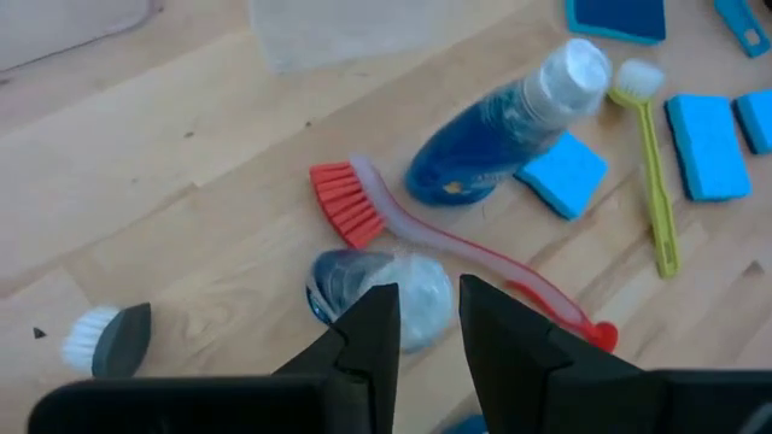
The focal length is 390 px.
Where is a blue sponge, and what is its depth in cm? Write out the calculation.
Position in the image: (717, 181)
Edge pixels: (696, 96), (721, 199)
Apparent size = √((721 - 696)² + (199 - 96)²) = 106 px
Real size ≈ 10.4 cm
Depth = focal length × real size / apparent size = 390 × 10.4 / 106 = 38.3 cm
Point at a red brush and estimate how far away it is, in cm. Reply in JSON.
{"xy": [363, 210], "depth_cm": 27.4}
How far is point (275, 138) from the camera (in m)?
0.290
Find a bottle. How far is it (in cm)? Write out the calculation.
Position in the image: (508, 128)
Edge pixels: (486, 95), (533, 157)
Apparent size = √((533 - 486)² + (157 - 95)²) = 78 px
Real size ≈ 4.1 cm
Depth = focal length × real size / apparent size = 390 × 4.1 / 78 = 20.5 cm
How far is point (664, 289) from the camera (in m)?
0.346
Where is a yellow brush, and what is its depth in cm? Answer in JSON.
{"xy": [639, 82], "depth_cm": 34.4}
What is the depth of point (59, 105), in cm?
25.9
